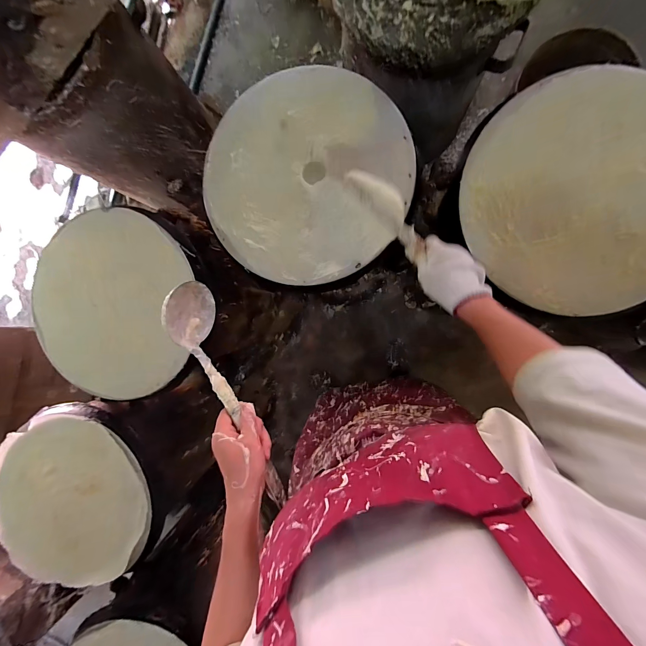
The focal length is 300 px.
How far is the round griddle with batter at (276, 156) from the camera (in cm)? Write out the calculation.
Endpoints: (312, 64), (312, 286)
Actual size ~ 40.6 cm
Apparent size = 286 - 64 = 222 px
Depth = focal length * actual size / apparent size = 300 * 40.6 / 222 = 54.9 cm
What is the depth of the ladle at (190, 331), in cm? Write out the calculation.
Endpoints: (194, 280), (279, 508)
Actual size ~ 34.0 cm
Apparent size = sqrt((279 - 194)**2 + (508 - 280)**2) = 243 px
Depth = focal length * actual size / apparent size = 300 * 34.0 / 243 = 42.0 cm
